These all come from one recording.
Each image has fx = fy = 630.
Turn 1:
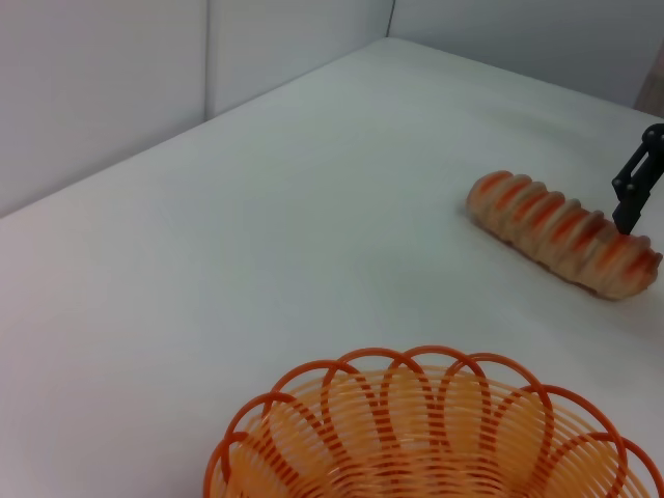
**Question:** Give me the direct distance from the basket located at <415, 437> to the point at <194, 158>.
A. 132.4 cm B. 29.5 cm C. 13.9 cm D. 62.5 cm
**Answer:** B

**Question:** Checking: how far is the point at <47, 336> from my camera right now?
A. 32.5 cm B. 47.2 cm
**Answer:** A

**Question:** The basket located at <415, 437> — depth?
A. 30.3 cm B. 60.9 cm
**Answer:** A

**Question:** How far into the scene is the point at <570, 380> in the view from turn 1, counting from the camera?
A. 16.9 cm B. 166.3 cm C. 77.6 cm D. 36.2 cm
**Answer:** D

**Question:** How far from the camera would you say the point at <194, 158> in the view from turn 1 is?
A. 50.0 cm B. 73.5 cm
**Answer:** A

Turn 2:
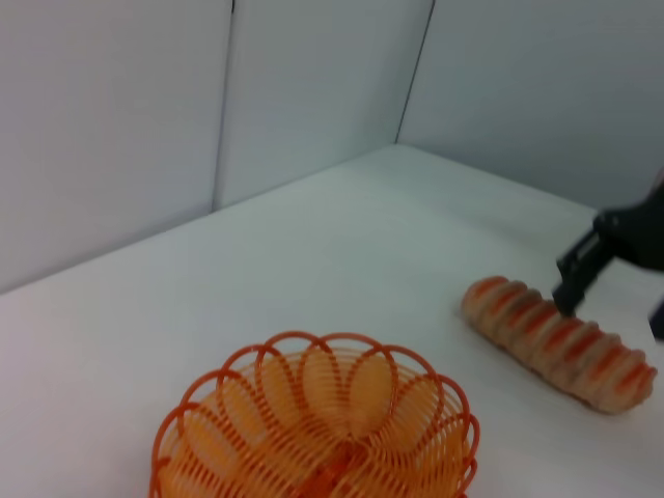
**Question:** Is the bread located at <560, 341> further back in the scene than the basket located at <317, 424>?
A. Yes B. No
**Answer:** A

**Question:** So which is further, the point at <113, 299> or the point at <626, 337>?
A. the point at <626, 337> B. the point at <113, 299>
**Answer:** A

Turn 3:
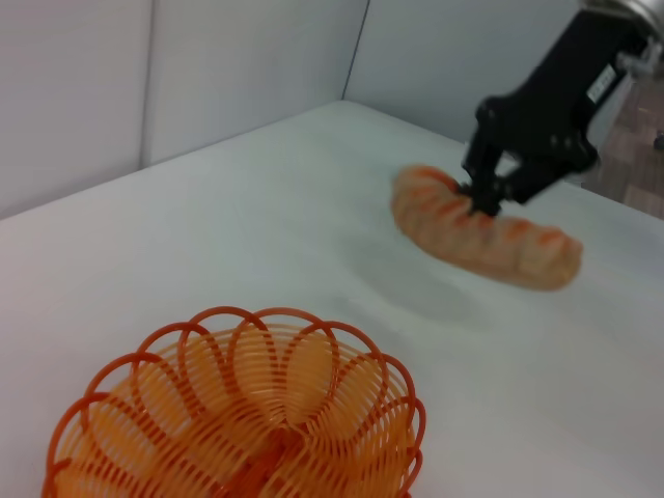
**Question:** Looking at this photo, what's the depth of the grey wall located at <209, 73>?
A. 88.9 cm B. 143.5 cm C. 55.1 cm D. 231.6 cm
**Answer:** C

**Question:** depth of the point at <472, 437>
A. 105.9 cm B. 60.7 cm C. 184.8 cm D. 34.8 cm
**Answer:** D

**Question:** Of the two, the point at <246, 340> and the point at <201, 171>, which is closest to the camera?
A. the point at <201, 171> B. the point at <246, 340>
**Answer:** B

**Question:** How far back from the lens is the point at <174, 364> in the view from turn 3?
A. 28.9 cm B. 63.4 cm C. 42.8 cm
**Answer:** A

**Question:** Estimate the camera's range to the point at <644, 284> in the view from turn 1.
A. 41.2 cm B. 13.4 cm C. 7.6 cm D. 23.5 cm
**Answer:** A

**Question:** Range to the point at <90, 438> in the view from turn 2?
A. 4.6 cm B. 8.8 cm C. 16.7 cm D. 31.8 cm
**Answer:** D

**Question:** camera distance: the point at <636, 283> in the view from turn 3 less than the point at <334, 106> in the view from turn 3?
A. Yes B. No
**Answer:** A

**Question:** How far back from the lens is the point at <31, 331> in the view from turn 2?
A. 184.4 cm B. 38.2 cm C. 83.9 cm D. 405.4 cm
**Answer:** B

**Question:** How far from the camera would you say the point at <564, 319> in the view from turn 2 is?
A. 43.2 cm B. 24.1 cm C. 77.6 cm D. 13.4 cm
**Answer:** A

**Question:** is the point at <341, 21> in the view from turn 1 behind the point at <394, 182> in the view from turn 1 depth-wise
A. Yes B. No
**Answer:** A

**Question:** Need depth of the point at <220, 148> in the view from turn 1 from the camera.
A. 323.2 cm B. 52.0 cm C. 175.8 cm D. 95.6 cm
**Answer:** B

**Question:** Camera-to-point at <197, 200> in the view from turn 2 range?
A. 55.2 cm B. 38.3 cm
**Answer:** A

